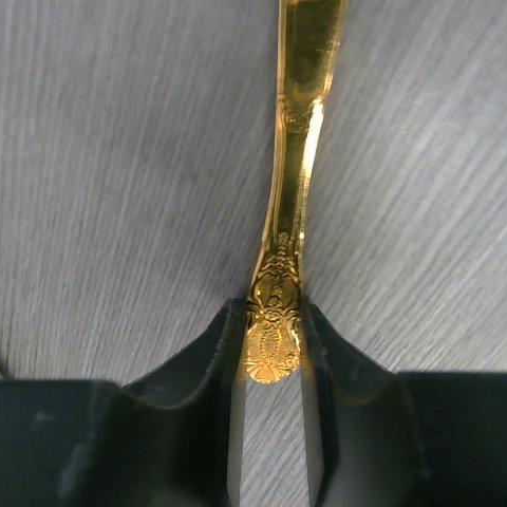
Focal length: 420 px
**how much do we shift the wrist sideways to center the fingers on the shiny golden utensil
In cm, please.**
Looks like 1.0 cm to the right.

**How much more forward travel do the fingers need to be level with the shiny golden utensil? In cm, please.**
3.1 cm in the pointing direction.

